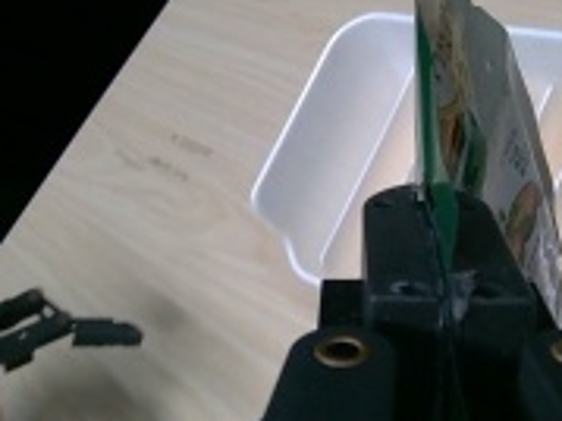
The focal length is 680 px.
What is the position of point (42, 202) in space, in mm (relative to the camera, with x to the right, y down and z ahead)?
(-207, -7, 620)

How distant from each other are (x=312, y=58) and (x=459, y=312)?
45.2cm

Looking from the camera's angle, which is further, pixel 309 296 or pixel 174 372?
pixel 174 372

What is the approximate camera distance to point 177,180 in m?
0.537

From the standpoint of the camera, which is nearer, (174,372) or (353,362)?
(353,362)

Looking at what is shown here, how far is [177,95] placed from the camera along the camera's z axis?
580mm

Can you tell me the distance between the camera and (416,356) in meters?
0.079

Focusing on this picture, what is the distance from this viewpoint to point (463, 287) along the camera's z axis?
0.080m

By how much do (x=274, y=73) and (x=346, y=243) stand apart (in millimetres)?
211

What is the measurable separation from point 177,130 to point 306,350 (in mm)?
503

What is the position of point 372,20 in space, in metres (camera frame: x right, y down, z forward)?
(0.050, -0.103, 0.362)

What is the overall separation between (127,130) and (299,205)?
0.273m

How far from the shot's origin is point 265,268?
0.454 metres

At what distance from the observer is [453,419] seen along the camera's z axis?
0.078 meters

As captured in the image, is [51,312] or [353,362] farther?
[51,312]

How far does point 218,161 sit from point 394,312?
44.9cm

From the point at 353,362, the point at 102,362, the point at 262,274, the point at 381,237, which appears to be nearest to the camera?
the point at 353,362

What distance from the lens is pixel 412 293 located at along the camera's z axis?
81 mm

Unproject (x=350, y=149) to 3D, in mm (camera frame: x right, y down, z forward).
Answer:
(40, -35, 386)

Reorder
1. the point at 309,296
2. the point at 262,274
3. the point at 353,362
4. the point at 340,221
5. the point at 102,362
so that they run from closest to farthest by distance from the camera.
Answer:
the point at 353,362, the point at 340,221, the point at 309,296, the point at 262,274, the point at 102,362

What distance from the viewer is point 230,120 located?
532 millimetres

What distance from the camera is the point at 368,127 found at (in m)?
0.389

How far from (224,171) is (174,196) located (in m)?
0.047
